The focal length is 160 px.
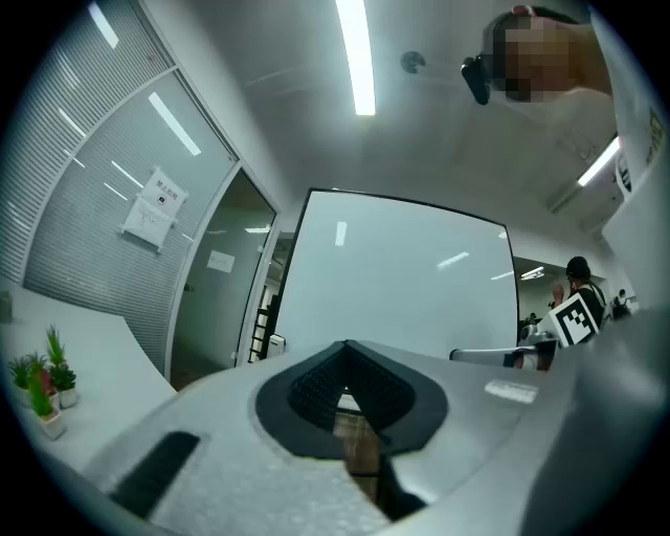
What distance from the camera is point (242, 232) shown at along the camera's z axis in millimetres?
1648

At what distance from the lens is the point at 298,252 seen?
671 millimetres

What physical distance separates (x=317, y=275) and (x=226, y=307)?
152.8cm

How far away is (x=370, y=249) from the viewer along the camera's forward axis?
0.66 m

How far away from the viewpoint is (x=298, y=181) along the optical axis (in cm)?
232.8

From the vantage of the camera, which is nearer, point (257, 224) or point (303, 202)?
point (257, 224)

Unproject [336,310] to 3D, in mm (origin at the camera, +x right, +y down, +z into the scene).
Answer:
(-4, 168, 592)

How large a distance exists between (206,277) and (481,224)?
2.15m

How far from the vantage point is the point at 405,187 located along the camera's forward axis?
2.21 m

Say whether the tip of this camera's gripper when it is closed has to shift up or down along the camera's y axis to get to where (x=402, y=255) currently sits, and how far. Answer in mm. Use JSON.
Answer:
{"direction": "up", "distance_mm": 99}

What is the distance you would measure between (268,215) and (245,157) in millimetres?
810

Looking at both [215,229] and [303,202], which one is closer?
[215,229]

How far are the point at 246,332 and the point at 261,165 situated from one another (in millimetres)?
2065

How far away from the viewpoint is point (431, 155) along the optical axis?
1.80 metres

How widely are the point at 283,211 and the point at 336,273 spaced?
6.509ft

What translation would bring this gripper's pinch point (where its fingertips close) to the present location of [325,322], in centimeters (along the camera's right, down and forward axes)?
(-5.6, 16.2, 47.1)

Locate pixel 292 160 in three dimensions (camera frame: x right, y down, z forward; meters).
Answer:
(-0.688, -1.622, 2.097)

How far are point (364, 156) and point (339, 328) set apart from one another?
7.766 ft

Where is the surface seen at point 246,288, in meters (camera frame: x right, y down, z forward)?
(-1.142, 0.273, 1.809)

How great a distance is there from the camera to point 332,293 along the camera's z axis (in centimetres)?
61.3

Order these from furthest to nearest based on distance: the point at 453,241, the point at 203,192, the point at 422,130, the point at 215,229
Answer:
1. the point at 422,130
2. the point at 215,229
3. the point at 203,192
4. the point at 453,241

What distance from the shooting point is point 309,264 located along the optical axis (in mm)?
653

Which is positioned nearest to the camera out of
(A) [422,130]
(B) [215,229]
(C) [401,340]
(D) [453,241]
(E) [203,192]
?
(C) [401,340]

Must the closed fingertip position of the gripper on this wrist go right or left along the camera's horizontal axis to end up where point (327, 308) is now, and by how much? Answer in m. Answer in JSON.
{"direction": "left", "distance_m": 0.049}

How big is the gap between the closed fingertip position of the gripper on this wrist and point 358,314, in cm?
49.6

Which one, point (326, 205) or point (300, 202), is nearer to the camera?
point (326, 205)

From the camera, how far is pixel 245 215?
5.377 feet
